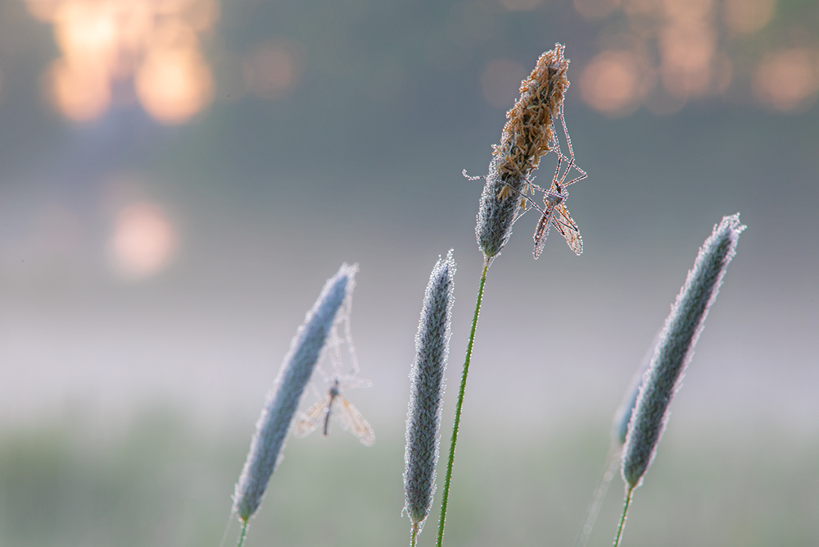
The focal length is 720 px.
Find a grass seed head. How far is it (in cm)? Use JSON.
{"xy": [428, 393], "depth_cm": 14.8}
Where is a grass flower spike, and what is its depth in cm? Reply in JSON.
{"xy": [290, 392], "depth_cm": 14.4}
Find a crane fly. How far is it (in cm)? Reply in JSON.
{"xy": [558, 204], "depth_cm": 18.5}
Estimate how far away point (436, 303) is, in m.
0.142
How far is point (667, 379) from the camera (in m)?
0.154
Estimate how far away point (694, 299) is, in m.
0.150
